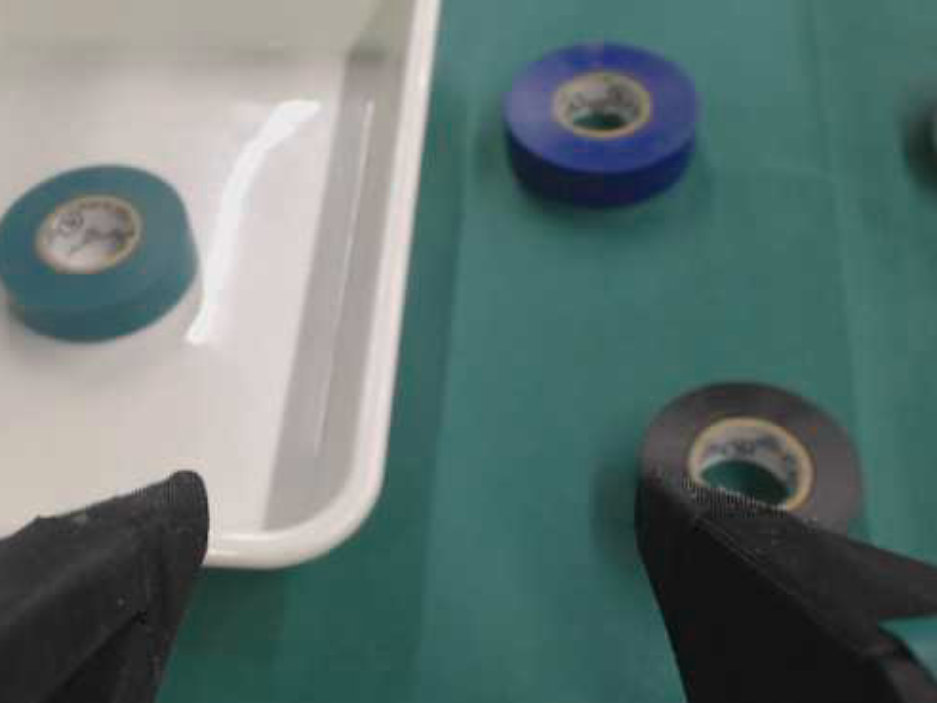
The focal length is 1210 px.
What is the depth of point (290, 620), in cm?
37.0
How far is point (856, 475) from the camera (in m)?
0.37
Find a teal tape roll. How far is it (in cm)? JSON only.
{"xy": [92, 248], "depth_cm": 43.5}
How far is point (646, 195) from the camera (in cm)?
46.0
